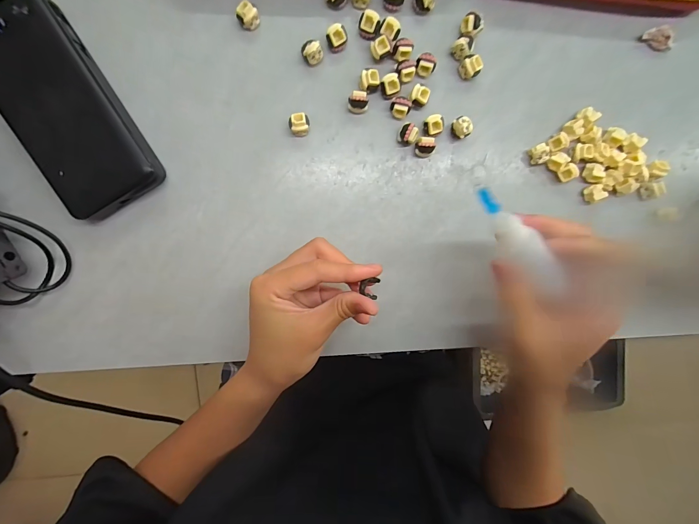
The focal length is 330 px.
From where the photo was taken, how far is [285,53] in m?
0.263

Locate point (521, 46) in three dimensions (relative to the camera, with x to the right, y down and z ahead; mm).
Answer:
(145, -182, 277)

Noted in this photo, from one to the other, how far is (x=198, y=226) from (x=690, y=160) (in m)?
0.431

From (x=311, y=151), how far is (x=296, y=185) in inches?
1.21

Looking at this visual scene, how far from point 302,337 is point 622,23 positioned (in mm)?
360

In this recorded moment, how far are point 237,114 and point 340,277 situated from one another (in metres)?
0.164

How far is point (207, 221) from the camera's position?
0.274m

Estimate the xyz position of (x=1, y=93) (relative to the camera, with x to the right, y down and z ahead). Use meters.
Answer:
(-0.251, -0.122, 0.237)

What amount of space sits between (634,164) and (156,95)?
0.389 metres

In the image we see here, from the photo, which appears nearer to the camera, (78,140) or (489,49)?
(78,140)

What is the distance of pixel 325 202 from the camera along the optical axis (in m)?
0.278

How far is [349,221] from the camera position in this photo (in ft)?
0.923

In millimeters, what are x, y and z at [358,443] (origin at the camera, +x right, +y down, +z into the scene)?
(8, 156, 282)

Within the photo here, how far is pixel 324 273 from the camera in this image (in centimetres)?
21.6

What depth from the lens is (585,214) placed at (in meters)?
0.288

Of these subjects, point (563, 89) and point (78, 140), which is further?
point (563, 89)

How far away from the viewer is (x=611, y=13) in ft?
0.880

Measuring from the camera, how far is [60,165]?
9.53 inches

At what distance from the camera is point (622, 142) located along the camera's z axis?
0.274 metres

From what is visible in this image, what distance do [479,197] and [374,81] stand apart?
0.464ft
